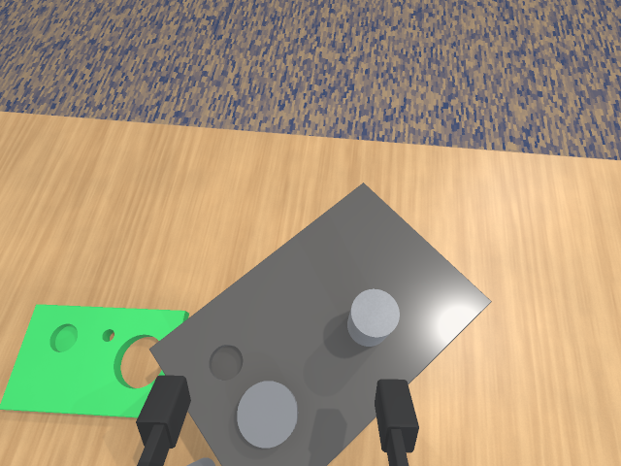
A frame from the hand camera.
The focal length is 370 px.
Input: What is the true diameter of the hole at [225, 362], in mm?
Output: 17
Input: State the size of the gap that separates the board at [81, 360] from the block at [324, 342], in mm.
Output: 7
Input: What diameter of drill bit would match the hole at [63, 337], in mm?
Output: 18
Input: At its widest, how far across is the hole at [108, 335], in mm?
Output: 8
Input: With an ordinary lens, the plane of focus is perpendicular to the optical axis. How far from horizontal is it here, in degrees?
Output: 24
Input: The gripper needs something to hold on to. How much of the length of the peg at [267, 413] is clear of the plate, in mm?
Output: 7
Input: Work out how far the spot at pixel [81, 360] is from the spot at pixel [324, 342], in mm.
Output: 167
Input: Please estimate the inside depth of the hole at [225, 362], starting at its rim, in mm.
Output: 5
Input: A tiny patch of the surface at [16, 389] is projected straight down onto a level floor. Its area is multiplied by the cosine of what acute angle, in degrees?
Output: 0
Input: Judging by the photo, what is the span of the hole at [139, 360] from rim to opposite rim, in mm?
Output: 33
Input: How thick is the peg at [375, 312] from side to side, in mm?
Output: 21
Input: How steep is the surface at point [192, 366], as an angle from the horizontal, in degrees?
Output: 0
